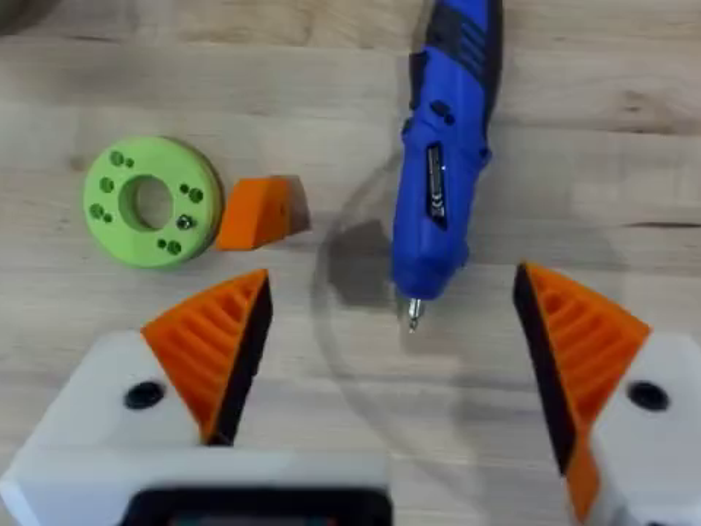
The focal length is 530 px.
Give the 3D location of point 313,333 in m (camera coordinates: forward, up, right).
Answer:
(0.381, -0.050, -0.026)

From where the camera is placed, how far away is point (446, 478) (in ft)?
1.26

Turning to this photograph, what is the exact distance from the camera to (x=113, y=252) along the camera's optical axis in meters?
0.37

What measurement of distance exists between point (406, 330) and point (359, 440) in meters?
0.09

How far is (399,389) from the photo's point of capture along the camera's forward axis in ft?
1.24

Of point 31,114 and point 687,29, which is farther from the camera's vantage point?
point 31,114

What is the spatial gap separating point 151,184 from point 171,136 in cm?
3.6

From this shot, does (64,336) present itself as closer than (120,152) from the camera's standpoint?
No

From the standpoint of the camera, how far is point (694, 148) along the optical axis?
1.093 ft

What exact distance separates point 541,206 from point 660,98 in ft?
0.33

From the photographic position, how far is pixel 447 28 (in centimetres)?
30.9

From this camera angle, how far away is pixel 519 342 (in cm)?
36.4

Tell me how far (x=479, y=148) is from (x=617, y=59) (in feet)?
0.37

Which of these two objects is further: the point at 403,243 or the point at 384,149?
the point at 384,149

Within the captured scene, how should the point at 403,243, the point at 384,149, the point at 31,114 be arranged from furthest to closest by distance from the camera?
the point at 31,114
the point at 384,149
the point at 403,243

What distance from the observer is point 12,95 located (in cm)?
38.2

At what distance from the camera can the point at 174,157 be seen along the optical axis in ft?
1.16

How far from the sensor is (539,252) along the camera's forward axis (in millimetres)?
354

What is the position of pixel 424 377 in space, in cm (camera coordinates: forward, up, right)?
(37.6, -8.1, 5.2)

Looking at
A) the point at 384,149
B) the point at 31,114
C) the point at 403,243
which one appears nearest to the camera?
the point at 403,243

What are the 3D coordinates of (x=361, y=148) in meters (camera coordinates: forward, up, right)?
(0.359, 0.077, 0.008)

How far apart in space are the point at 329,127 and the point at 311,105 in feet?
0.06

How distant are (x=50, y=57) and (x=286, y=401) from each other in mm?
289
